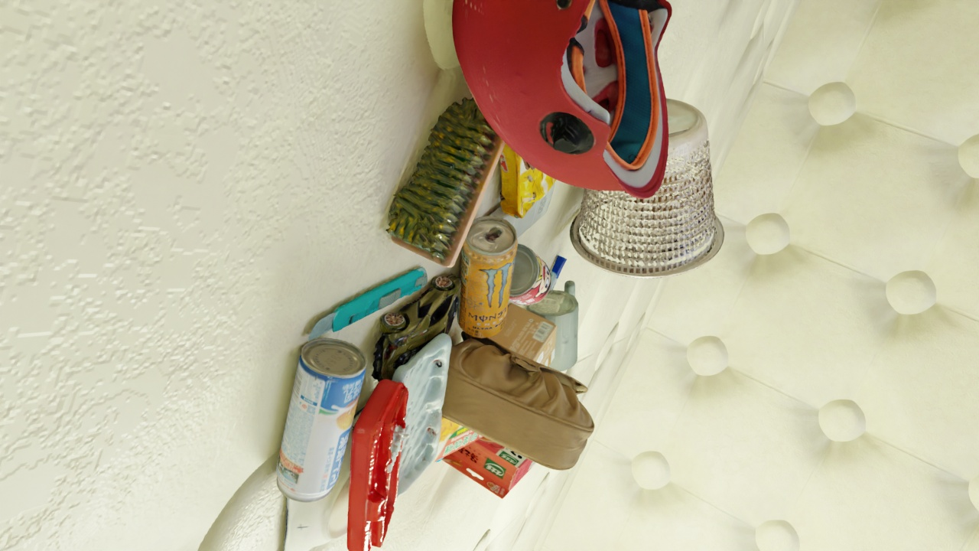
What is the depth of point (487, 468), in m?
1.034
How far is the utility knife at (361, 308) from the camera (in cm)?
62.3
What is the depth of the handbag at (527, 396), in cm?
81.8
